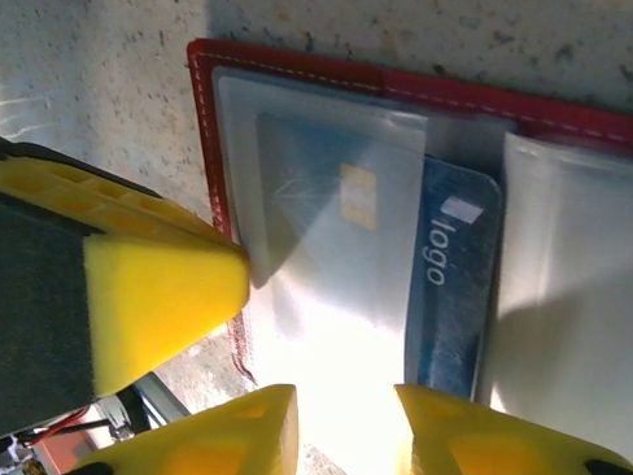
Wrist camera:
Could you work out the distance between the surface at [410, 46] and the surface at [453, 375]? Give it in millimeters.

58

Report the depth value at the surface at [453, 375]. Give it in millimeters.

93

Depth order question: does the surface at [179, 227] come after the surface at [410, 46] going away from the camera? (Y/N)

Y

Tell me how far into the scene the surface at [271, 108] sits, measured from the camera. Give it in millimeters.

102

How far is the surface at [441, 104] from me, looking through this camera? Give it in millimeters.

77

